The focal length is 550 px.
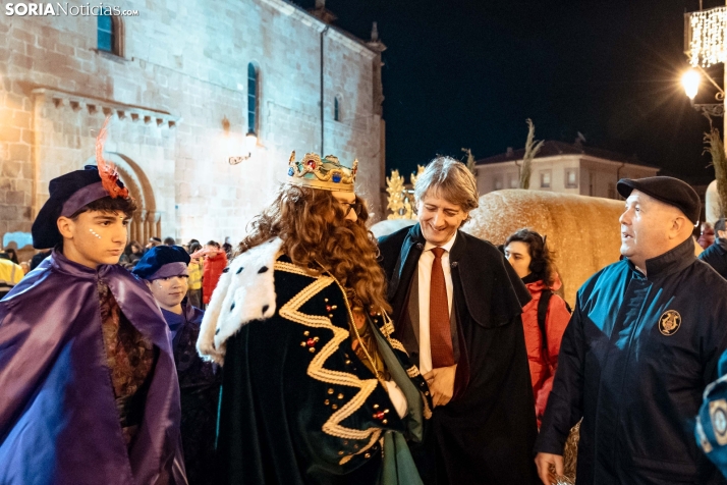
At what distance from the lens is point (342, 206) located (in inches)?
94.0

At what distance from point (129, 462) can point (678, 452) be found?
2.15 metres

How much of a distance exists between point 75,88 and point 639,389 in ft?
45.8

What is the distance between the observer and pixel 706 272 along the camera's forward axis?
2.22m

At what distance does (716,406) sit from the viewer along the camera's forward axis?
118 centimetres

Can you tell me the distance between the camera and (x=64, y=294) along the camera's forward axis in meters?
2.24

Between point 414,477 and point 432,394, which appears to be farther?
point 432,394

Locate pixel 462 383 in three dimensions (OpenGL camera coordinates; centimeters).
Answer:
(50, -71, -279)

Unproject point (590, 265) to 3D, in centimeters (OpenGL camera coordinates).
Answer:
(265, -27, -645)

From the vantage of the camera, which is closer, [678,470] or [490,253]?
[678,470]

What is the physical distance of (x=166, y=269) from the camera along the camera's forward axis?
3305 millimetres

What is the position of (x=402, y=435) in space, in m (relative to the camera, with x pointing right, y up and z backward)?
(0.16, -0.80, -2.30)

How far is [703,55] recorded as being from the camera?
1145 cm

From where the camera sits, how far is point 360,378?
215 centimetres

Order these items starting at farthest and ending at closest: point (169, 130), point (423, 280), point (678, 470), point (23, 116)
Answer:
point (169, 130)
point (23, 116)
point (423, 280)
point (678, 470)

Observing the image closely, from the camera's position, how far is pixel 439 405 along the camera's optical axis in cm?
280

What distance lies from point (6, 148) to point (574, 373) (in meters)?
12.5

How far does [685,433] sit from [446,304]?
3.88 ft

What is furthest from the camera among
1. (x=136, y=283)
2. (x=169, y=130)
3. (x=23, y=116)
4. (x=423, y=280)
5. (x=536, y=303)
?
(x=169, y=130)

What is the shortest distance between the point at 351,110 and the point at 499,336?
2335 centimetres

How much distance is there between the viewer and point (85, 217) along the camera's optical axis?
2342mm

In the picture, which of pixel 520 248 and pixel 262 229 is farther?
pixel 520 248

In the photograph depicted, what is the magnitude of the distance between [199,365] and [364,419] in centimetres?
136
